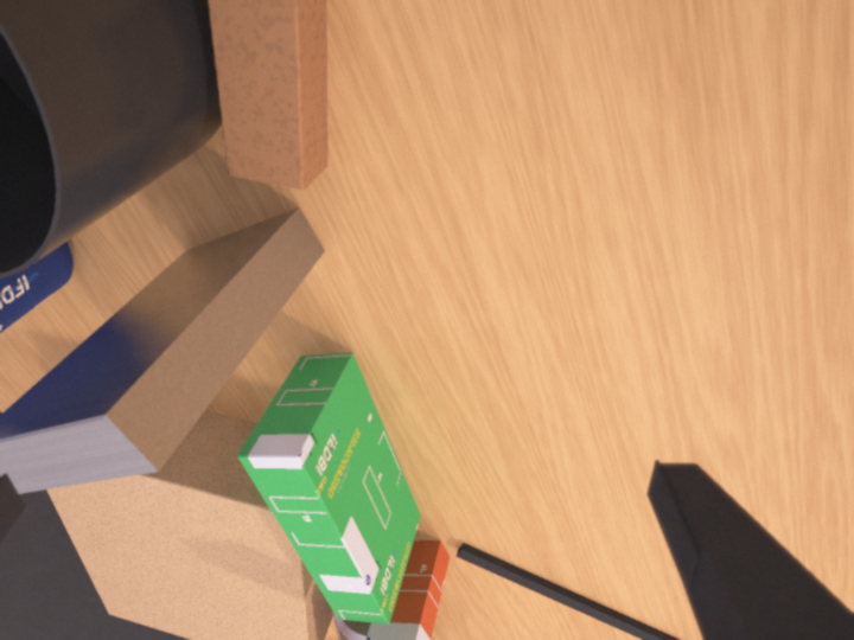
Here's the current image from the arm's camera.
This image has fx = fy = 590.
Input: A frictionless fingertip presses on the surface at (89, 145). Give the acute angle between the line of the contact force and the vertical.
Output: 90°
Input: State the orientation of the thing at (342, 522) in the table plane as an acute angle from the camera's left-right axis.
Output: 74°
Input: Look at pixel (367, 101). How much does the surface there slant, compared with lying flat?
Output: 0°
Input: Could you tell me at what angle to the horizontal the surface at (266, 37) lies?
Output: 0°
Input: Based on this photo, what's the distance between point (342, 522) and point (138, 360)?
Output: 148 mm
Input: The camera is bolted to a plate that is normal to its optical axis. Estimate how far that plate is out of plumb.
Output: 51°
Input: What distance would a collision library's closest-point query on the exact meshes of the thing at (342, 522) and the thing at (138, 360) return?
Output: 56 mm
